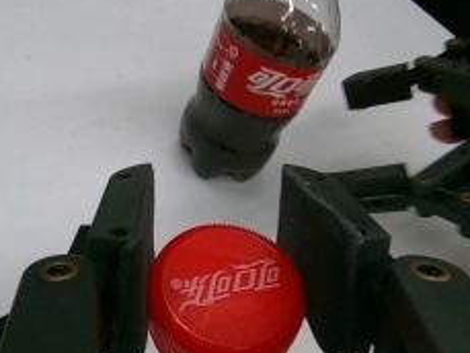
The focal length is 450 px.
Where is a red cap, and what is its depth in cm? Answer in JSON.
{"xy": [224, 304], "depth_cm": 8.5}
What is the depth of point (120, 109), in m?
0.30
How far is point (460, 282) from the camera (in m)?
0.07
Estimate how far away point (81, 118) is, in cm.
28.3
